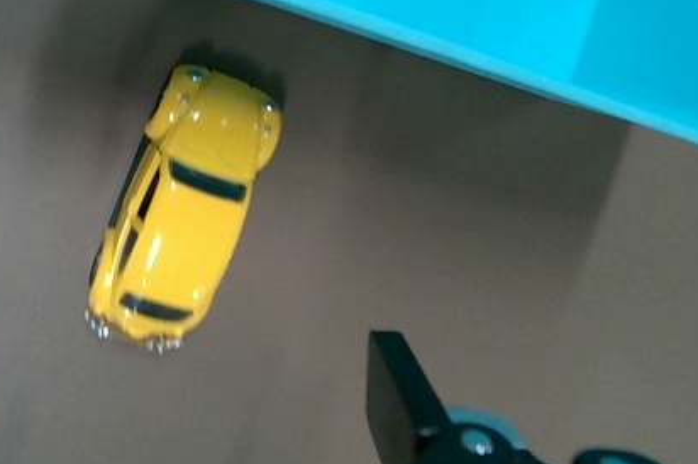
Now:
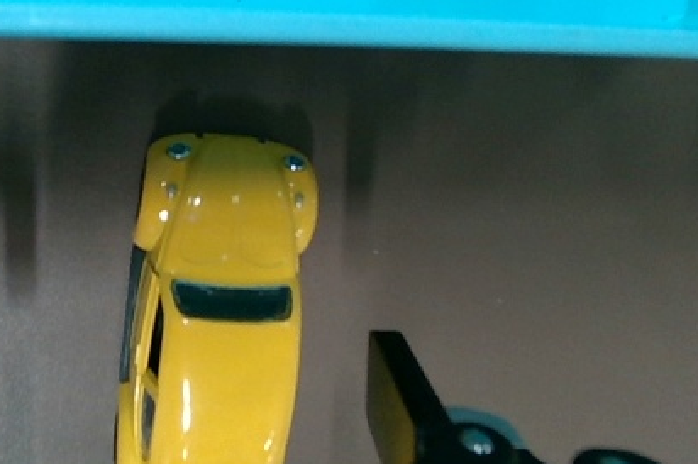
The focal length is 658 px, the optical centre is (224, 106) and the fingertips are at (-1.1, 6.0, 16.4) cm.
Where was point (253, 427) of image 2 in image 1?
[198, 268]
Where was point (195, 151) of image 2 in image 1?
[205, 79]
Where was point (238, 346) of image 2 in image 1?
[204, 211]
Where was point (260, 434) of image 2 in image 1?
[200, 275]
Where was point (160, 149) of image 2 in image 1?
[182, 71]
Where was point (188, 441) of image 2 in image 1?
[151, 267]
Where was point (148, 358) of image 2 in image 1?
[139, 207]
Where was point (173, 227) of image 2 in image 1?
[178, 126]
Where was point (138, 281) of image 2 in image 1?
[140, 159]
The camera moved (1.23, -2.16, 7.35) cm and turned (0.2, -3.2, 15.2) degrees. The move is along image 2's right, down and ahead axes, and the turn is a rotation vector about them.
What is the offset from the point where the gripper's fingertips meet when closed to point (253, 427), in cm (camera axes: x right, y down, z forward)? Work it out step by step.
Match in image 1: (198, 268)
Lens distortion: small
With the camera's turn undone = (198, 268) rotated by (-0.2, 3.2, -15.2) degrees = (278, 267)
Parallax in y = 267 - 427 = -160 px
Pixels from centre = 267 - 106 = 161 px
Depth = (focal length * move down - pixels from centre * move ahead) / parallax = (658 * (-2.16) - 161 * 7.35) / (-160) = (-1421.28 - 1183.35) / (-160) = -2604.63 / (-160) = 16.3 cm
Right of the camera = (x - centre x) * depth / focal length = (253 - 224) * 16.3 / 658 = 0.7 cm
Down from the camera = (y - centre y) * depth / focal length = (427 - 106) * 16.3 / 658 = 8.0 cm
From the fingertips = (right, down, depth) - fingertips = (0.7, 8.0, 16.3) - (-1.1, 6.0, 16.4) = (1.8, 2.0, -0.1) cm
If I closed now, would that point be between the fingertips? no
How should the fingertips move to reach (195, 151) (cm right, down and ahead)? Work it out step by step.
Match in image 1: (205, 79)
Lens distortion: small
With the camera's turn undone = (205, 79) rotated by (-0.2, 3.2, -15.2) degrees = (235, 82)
Parallax in y = 82 - 151 = -69 px
Pixels from centre = 82 - 106 = -24 px
Depth = (focal length * move down - pixels from centre * move ahead) / parallax = (658 * (-2.16) - (-24) * 7.35) / (-69) = (-1421.28 - (-176.4)) / (-69) = -1244.88 / (-69) = 18.0 cm
Right of the camera = (x - centre x) * depth / focal length = (195 - 224) * 18.0 / 658 = -0.8 cm
Down from the camera = (y - centre y) * depth / focal length = (151 - 106) * 18.0 / 658 = 1.2 cm
From the fingertips = (right, down, depth) - fingertips = (-0.8, 1.2, 18.0) - (-1.1, 6.0, 16.4) = (0.3, -4.8, 1.6) cm
If I closed now, would that point be between the fingertips? no
